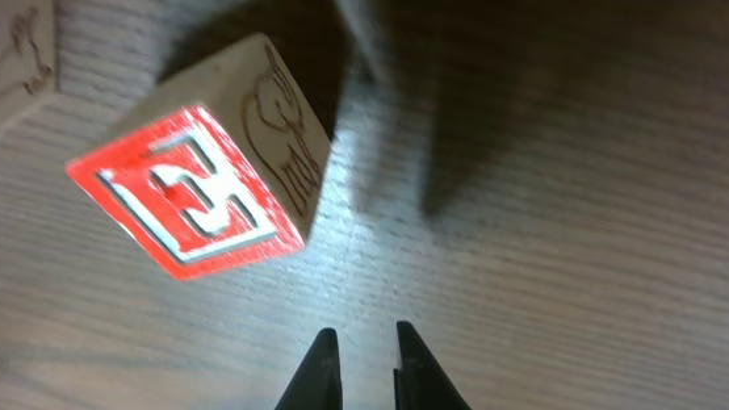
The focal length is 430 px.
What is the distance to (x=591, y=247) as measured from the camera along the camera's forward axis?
0.106 m

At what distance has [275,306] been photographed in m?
0.133

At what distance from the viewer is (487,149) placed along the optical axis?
0.301 feet

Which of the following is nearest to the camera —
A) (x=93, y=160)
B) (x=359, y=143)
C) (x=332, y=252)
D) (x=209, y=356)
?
(x=93, y=160)

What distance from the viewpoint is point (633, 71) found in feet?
0.259

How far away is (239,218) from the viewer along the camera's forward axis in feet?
0.222

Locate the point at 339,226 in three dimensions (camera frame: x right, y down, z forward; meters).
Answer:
(-0.006, 0.006, 0.109)

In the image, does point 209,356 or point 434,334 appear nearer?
point 434,334

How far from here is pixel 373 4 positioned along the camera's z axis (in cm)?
7.5

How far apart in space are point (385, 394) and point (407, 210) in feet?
0.294

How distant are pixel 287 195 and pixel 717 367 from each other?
0.475 ft

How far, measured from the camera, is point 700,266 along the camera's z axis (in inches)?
4.21

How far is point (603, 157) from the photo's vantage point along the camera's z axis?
90 mm

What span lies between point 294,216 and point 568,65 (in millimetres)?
57

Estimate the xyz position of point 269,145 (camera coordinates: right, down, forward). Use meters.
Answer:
(-0.015, -0.010, 0.068)

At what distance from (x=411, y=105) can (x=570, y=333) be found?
88mm

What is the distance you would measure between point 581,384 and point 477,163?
0.098 metres

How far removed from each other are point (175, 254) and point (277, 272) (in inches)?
1.99

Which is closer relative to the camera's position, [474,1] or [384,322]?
[474,1]

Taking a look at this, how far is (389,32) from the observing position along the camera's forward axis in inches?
3.08

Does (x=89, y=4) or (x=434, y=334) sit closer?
(x=89, y=4)

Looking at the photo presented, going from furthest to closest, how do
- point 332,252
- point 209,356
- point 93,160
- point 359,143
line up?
point 209,356 > point 332,252 > point 359,143 > point 93,160

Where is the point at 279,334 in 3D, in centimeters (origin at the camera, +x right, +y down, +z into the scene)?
(-2.9, 4.3, 14.2)
